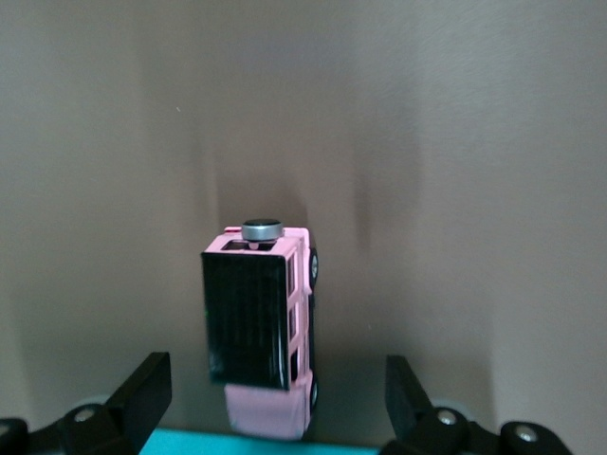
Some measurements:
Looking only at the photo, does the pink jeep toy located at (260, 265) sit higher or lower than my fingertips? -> higher
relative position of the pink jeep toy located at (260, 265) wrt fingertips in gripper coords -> left by 0.9 centimetres; up by 4.4 centimetres; forward by 0.1 centimetres
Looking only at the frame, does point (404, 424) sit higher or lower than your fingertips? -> lower
